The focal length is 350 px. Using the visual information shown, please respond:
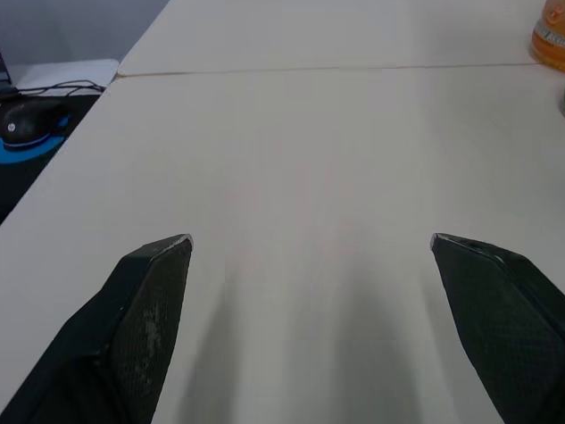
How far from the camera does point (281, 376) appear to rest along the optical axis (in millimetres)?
122

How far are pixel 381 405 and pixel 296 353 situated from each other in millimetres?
32

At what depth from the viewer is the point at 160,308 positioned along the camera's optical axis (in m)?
0.075

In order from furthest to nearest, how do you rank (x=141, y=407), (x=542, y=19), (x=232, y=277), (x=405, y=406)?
1. (x=542, y=19)
2. (x=232, y=277)
3. (x=405, y=406)
4. (x=141, y=407)

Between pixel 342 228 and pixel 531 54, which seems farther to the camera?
pixel 531 54

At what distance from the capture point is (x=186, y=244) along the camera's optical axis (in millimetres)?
98

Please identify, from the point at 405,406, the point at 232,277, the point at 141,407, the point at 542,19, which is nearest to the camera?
the point at 141,407

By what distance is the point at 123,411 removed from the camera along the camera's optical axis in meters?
0.060

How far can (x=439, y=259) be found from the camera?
0.099m

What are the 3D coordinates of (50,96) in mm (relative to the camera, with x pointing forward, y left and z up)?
(584, 388, 193)

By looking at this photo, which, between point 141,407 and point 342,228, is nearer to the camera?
point 141,407

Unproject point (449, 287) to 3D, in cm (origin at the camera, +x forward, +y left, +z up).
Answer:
(9.3, -4.4, -2.0)

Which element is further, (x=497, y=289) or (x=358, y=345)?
(x=358, y=345)

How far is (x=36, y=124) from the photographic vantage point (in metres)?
0.494

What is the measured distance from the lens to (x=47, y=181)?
20.2 cm

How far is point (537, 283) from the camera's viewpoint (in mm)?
66

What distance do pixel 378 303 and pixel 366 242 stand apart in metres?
0.030

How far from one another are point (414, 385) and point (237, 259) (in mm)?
83

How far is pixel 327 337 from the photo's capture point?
0.426ft

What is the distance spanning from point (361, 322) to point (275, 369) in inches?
1.42

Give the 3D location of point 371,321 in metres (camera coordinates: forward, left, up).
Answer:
(0.133, -0.034, -0.041)

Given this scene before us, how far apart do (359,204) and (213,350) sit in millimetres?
93

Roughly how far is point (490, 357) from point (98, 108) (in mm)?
275
